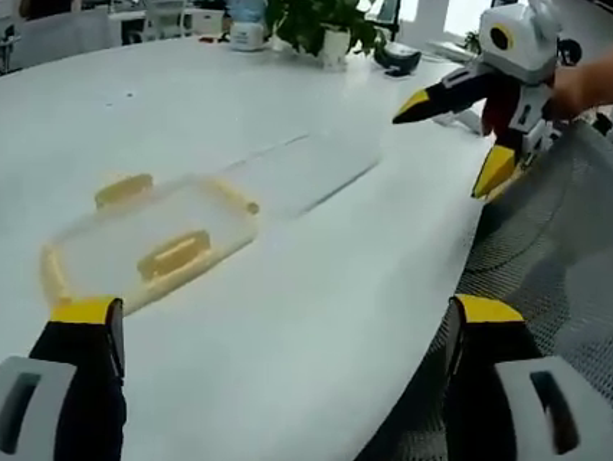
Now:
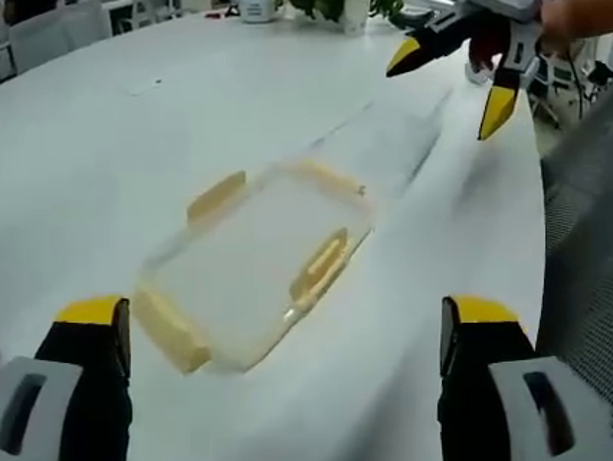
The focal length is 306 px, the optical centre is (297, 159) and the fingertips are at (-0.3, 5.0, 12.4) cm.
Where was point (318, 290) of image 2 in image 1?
[172, 279]
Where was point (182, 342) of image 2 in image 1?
[57, 291]
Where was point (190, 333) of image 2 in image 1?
[64, 287]
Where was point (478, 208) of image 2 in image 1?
[373, 238]
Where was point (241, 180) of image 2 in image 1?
[146, 182]
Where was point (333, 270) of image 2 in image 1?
[191, 266]
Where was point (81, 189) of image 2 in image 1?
[38, 173]
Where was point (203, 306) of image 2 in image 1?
[85, 272]
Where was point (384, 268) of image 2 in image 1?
[251, 277]
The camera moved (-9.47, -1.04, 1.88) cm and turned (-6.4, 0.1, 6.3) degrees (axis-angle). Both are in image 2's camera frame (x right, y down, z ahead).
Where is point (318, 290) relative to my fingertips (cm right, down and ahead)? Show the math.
In image 1: (172, 279)
Lens distortion: too large to triangulate
Estimated depth: about 18.2 cm
Right of the camera: about 1.4 cm
Down from the camera: about 8.3 cm
From the fingertips = (right, down, depth) - fingertips = (1.4, 8.3, 18.2) - (-0.3, 5.0, 12.4) = (1.7, 3.3, 5.8) cm
Would the fingertips close on that exact spot? no
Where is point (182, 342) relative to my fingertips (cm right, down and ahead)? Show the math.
In image 1: (57, 291)
Lens distortion: too large to triangulate
Estimated depth: about 14.5 cm
Right of the camera: about -6.7 cm
Down from the camera: about 10.6 cm
From the fingertips = (right, down, depth) - fingertips = (-6.7, 10.6, 14.5) - (-0.3, 5.0, 12.4) = (-6.4, 5.6, 2.1) cm
Would the fingertips close on that exact spot? no
